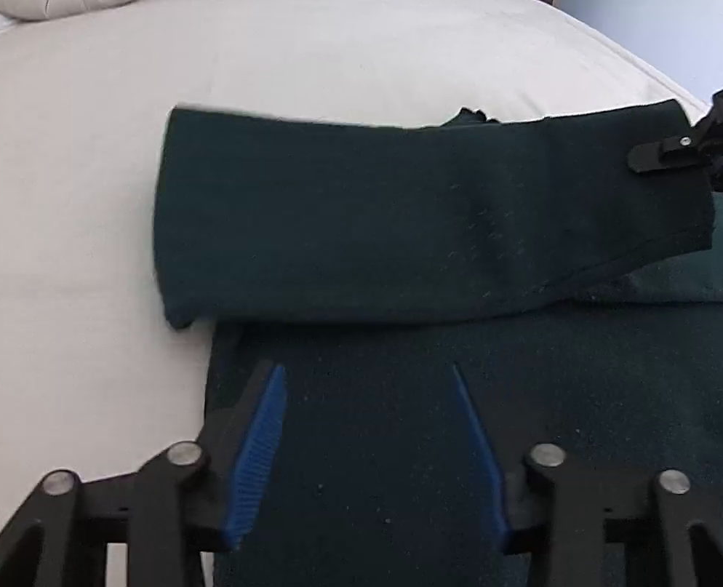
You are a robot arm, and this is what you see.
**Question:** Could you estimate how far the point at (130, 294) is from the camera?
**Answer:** It's 185 mm away.

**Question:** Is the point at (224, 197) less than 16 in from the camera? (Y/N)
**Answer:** Y

